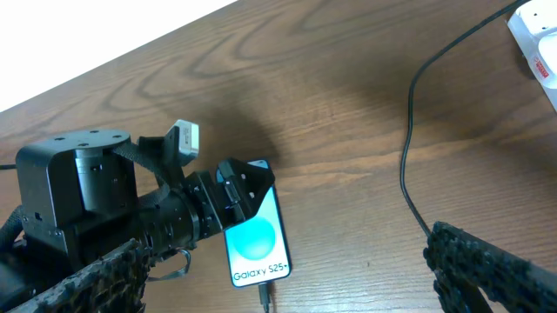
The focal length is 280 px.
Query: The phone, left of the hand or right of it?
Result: left
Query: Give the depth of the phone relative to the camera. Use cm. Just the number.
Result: 37.5
